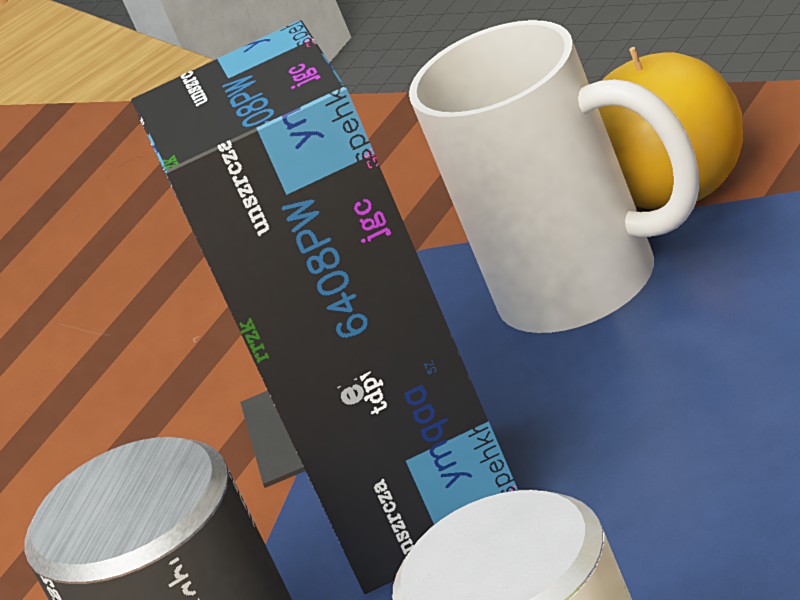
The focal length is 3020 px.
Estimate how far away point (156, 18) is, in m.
2.894
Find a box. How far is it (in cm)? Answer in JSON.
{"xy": [326, 293], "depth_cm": 105.3}
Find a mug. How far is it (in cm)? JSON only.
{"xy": [545, 173], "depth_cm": 117.5}
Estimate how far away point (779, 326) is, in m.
1.160
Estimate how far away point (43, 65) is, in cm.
219.0
